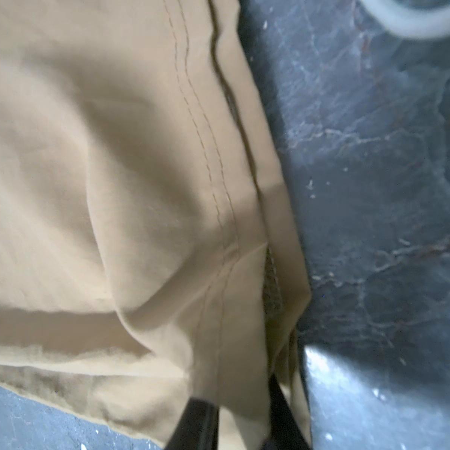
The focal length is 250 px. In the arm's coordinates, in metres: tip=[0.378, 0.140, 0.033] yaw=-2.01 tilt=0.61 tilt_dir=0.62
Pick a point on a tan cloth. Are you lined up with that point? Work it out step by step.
Tan cloth: pixel (116, 91)
Spot straight below the gripper: (260, 337)
Error right in the picture: about -0.059 m
Error up in the picture: about 0.099 m
Picture right, in the arm's axes = (cos(yaw), sin(yaw)) = (cos(-2.01), sin(-2.01)) = (-0.425, -0.905)
Picture up, in the arm's axes = (-sin(yaw), cos(yaw)) = (0.905, -0.425)
Move = error right * picture right + error up * picture up = -0.059 * (-0.425, -0.905) + 0.099 * (0.905, -0.425) = (0.115, 0.011) m
Target = tip + move = (0.378, 0.140) + (0.115, 0.011) = (0.493, 0.151) m
Length of the move = sqrt(0.115^2 + 0.011^2) = 0.116 m
Lined up (within 0.02 m)? 0.116 >= 0.02, so no
